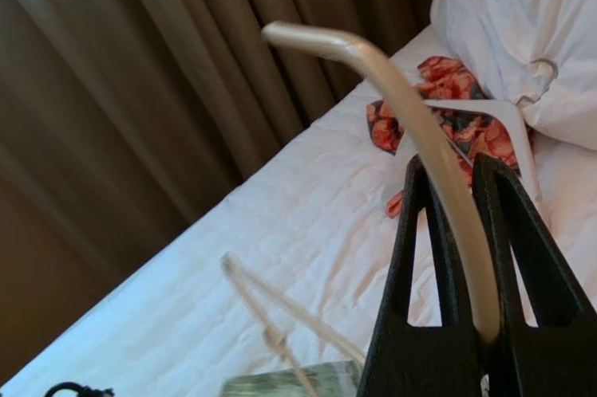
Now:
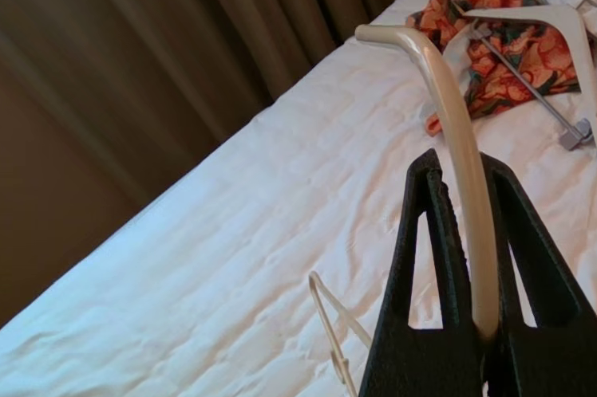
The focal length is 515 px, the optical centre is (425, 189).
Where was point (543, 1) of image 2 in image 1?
[489, 94]
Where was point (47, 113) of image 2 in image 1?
[14, 190]
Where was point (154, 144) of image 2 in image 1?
[120, 217]
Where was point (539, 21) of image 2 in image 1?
[485, 113]
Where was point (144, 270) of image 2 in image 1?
[118, 351]
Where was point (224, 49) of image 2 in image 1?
[193, 124]
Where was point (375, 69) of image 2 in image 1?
[339, 152]
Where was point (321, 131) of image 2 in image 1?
[289, 211]
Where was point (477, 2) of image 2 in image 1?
[431, 92]
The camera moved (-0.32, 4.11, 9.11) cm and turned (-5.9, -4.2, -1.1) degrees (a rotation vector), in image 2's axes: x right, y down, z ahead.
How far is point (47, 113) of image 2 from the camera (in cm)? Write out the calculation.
Same point in image 1: (14, 190)
Lens distortion: too large to triangulate
Depth by eye: about 136.8 cm
